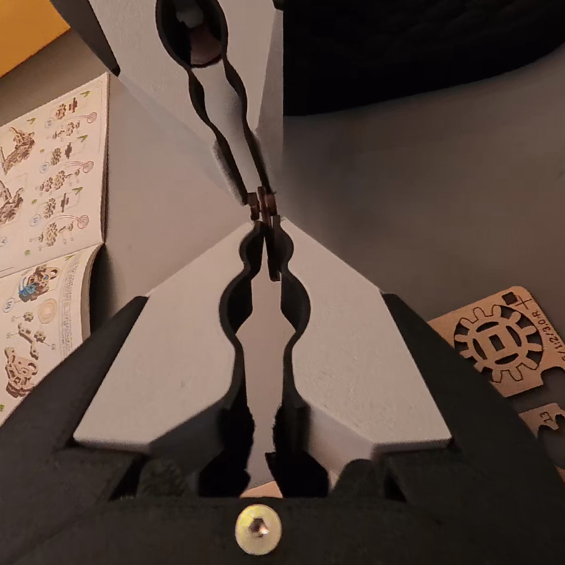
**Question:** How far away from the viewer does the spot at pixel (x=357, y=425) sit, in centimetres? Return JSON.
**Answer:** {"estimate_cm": 6.9}

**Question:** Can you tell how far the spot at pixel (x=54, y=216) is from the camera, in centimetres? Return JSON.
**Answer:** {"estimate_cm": 27.4}

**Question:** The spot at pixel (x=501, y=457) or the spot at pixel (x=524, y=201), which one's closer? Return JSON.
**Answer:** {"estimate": "spot at pixel (x=501, y=457)"}

